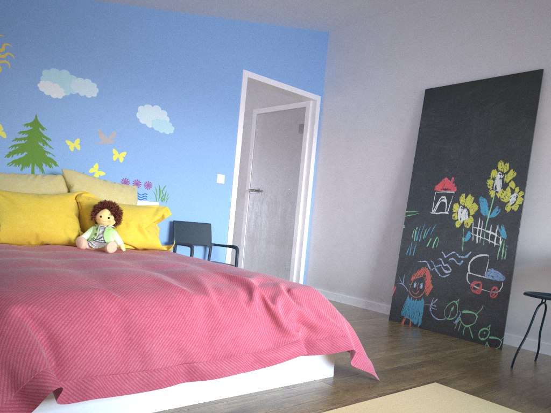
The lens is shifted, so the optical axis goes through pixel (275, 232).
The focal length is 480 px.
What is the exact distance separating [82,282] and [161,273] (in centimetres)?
46

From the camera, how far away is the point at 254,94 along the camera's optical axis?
6075mm

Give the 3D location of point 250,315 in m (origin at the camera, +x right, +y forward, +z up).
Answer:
(-0.10, 1.96, -0.34)

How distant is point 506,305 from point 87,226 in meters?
2.89

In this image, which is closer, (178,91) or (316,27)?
(178,91)

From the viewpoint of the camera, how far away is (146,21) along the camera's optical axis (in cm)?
381

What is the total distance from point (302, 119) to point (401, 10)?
1.43 m

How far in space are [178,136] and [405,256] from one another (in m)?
2.18

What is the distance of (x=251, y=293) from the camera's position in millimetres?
2061

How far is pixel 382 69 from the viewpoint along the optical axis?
14.9 feet

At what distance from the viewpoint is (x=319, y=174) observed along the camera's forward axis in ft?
16.8

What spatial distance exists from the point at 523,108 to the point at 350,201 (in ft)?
5.80

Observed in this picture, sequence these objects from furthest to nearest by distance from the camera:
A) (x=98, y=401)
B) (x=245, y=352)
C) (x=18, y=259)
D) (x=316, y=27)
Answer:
(x=316, y=27)
(x=18, y=259)
(x=245, y=352)
(x=98, y=401)

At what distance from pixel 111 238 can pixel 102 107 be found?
1270 millimetres

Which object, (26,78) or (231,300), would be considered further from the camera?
(26,78)

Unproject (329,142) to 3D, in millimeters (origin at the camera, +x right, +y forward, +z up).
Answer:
(565, 5027, 955)

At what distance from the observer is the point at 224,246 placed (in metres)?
4.17

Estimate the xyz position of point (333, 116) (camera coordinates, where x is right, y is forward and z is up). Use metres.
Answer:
(0.61, 5.00, 1.22)

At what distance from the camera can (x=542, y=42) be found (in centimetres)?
345

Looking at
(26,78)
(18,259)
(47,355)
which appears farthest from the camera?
(26,78)

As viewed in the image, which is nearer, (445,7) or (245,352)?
(245,352)

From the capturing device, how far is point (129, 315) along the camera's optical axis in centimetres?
167

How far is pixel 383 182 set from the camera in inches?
176
